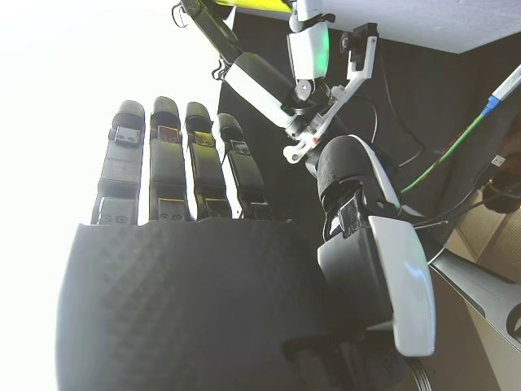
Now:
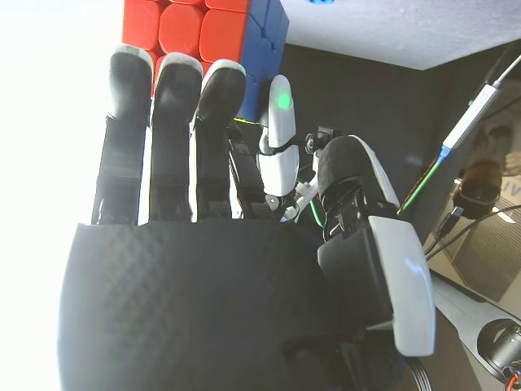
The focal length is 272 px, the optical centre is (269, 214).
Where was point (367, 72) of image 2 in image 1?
[401, 55]
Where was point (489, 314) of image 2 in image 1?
[519, 295]
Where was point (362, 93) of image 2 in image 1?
[395, 77]
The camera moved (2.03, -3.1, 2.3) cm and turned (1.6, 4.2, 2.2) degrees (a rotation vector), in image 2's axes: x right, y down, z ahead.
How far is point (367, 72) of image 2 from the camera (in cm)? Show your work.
Match in image 1: (401, 55)
Lens distortion: small
Corrected for the turn = (401, 55) rotated by (-1.6, -4.2, -2.2) degrees = (370, 65)
Disparity in y = 65 - 72 = -7 px, too small to triangulate
Depth by eye ≈ 68.8 cm
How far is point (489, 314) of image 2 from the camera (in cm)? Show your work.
Match in image 1: (519, 295)
Lens distortion: too large to triangulate
Depth by eye ≈ 44.5 cm
